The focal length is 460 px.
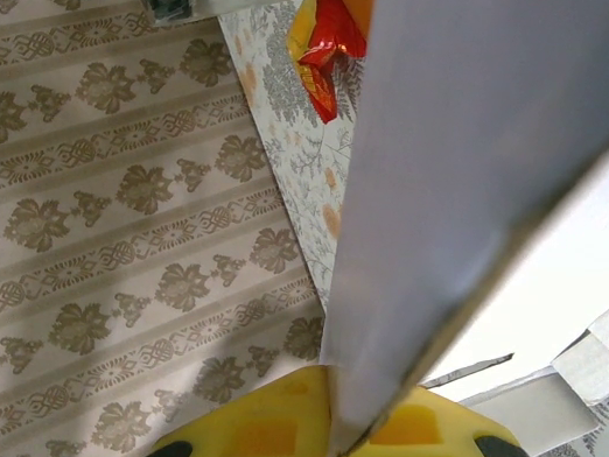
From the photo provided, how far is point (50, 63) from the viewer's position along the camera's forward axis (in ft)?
1.91

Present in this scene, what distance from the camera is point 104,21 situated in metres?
0.60

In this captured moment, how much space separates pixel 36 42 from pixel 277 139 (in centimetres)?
33.7

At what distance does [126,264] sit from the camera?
2.004 feet

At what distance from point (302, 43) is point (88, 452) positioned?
58.1 centimetres

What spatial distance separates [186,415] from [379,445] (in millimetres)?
637

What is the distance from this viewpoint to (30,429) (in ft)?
1.90

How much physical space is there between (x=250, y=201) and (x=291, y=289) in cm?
14.3

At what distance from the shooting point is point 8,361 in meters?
0.57

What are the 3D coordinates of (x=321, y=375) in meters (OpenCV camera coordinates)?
(0.003, 0.027, 0.084)

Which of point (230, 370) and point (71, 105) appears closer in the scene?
point (71, 105)

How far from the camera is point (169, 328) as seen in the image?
0.63 metres

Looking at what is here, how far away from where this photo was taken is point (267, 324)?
668 mm

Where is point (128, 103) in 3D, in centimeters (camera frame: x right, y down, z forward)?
(-23.3, -16.7, 60.9)

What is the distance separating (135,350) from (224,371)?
122 mm

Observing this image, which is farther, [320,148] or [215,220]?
[215,220]

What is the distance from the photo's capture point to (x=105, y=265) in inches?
23.74

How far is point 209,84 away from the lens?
2.099 ft

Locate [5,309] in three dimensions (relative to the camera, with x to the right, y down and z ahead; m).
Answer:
(-0.363, 0.098, 0.570)

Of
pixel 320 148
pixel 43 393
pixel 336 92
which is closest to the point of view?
pixel 336 92

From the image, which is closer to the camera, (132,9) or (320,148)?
(320,148)

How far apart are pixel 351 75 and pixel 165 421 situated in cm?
52.8

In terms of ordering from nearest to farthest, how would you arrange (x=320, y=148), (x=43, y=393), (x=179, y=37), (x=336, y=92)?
(x=336, y=92) → (x=320, y=148) → (x=43, y=393) → (x=179, y=37)
